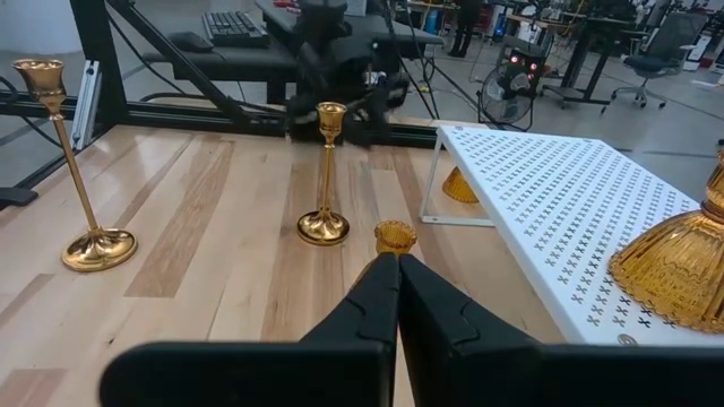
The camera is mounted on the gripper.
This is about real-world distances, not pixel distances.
As the crow flies, pixel [541, 46] to pixel [388, 174] is 349.4 cm.
The 3D distance between pixel [359, 51] and pixel [456, 72] comes to 395.2 cm.
Between pixel [445, 210] and pixel [551, 295], the distance is 31.6 cm.
